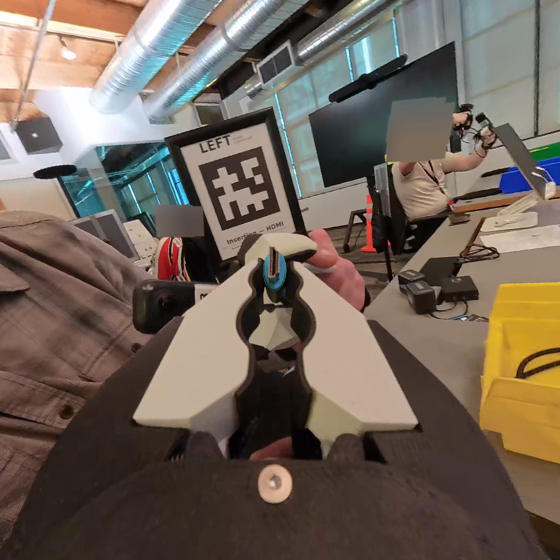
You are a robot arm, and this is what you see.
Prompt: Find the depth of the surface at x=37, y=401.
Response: Approximately 24.1 centimeters

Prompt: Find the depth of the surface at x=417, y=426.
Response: Approximately 6.2 centimeters

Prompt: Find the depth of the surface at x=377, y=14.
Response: Approximately 372.6 centimeters

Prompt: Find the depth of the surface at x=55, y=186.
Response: Approximately 447.5 centimeters

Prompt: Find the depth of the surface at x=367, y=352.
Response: Approximately 8.1 centimeters

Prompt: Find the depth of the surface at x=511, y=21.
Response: Approximately 352.0 centimeters

